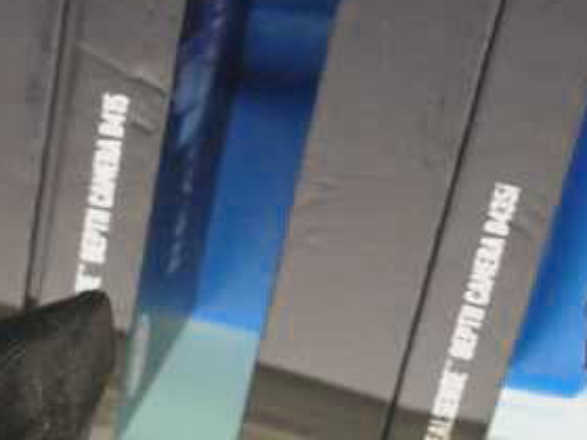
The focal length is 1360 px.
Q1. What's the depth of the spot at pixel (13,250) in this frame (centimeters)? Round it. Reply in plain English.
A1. I'd estimate 29cm.

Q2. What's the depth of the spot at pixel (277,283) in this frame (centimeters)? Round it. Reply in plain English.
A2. I'd estimate 28cm.

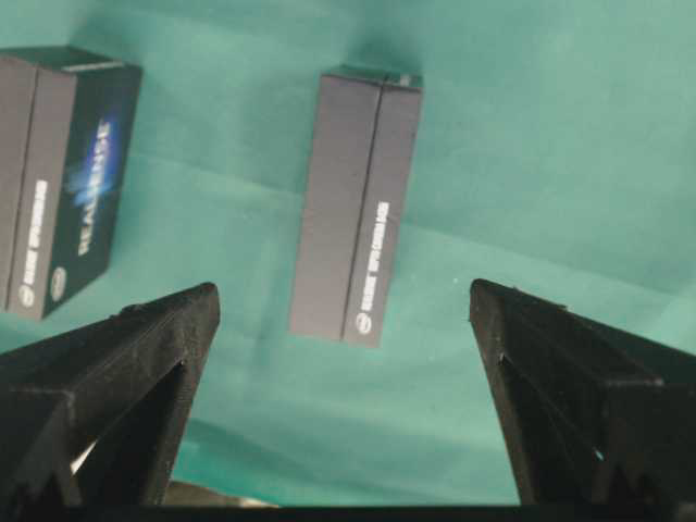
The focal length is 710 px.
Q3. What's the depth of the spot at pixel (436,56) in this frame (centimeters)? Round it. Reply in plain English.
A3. I'd estimate 42cm.

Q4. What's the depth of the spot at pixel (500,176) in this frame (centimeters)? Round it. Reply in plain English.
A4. I'd estimate 44cm.

